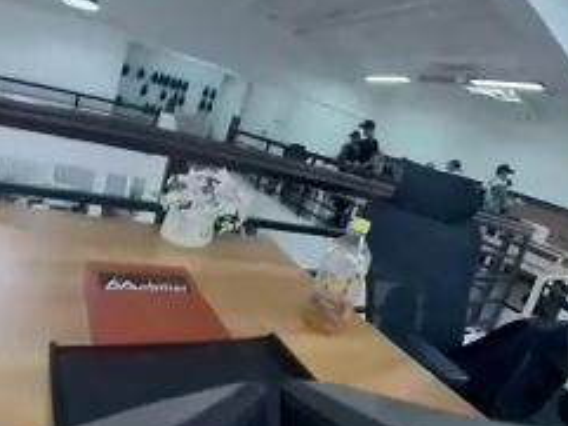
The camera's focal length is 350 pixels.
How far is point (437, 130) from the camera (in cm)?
593.0
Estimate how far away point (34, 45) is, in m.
4.91
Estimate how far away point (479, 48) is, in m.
4.69
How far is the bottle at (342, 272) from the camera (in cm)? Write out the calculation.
True size ~ 20.2 cm
Edge pixels: (323, 330), (360, 221)
Size in the image = sqrt((360 - 323)**2 + (330 - 221)**2) = 115 px
Distance = focal length * true size / size in the image = 350 * 20.2 / 115 = 61.5 cm
